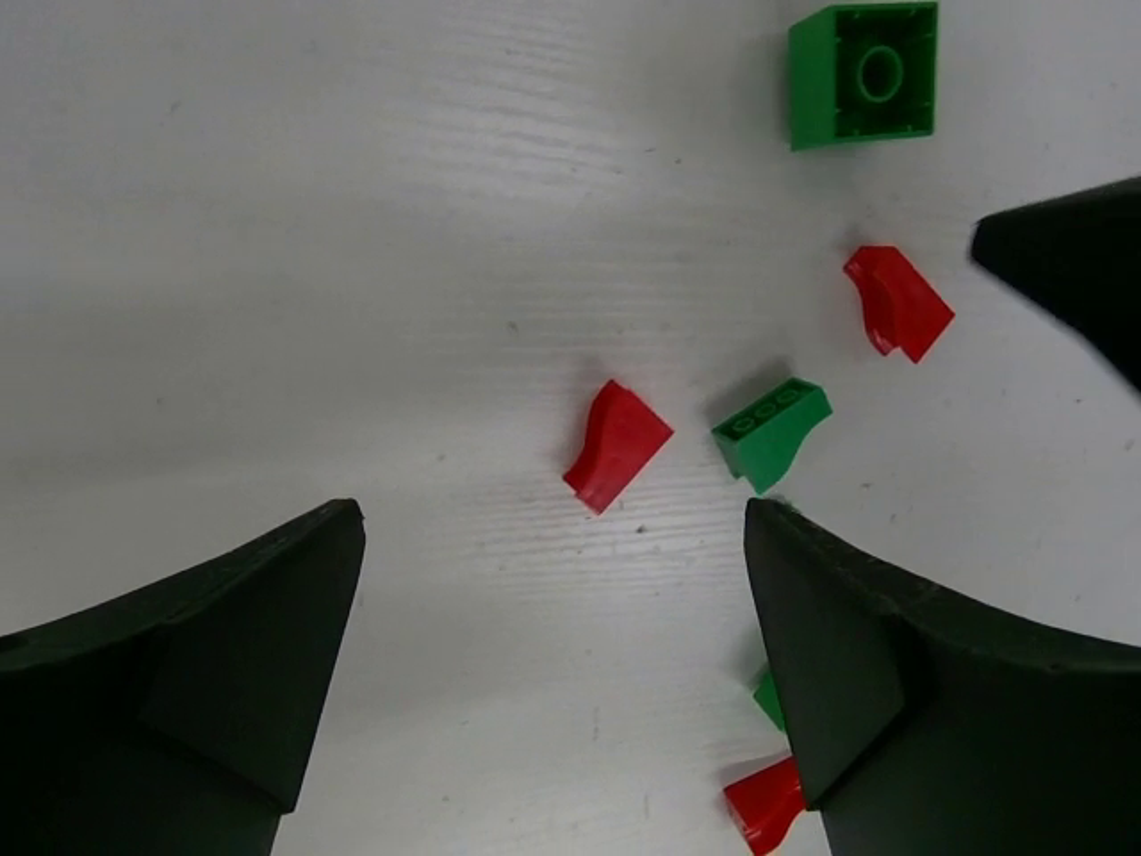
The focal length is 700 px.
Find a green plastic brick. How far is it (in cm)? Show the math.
Location: (861, 61)
Endpoints: (790, 77), (935, 73)
Size in the image = sqrt((935 - 790)^2 + (77 - 73)^2) = 145 px
True size: about 3.6 cm
Depth = focal length * true size / size in the image = 700 * 3.6 / 145 = 17.4 cm
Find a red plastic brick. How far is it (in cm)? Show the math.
Location: (628, 432)
Endpoints: (571, 486), (644, 403)
Size in the image = sqrt((644 - 571)^2 + (486 - 403)^2) = 111 px
True size: about 3.2 cm
Depth = focal length * true size / size in the image = 700 * 3.2 / 111 = 20.2 cm
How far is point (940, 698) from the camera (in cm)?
6.9
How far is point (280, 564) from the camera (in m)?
0.110
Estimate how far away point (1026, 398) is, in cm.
24.4
